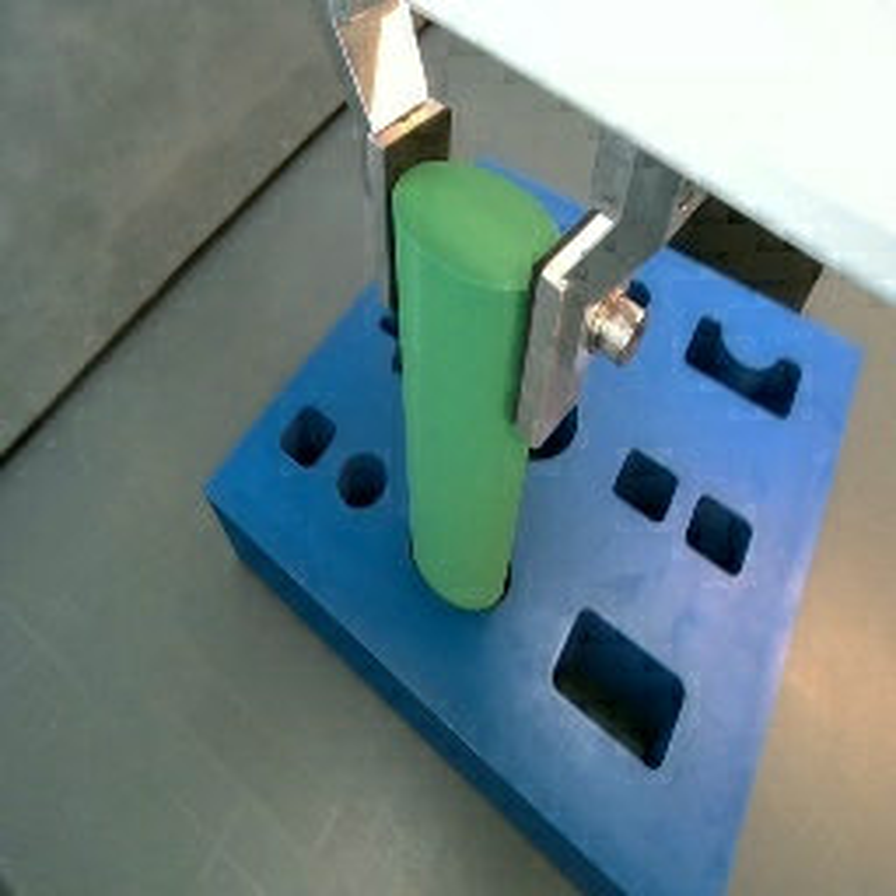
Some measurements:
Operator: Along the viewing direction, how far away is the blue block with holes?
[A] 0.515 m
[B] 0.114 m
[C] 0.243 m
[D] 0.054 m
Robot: [C]
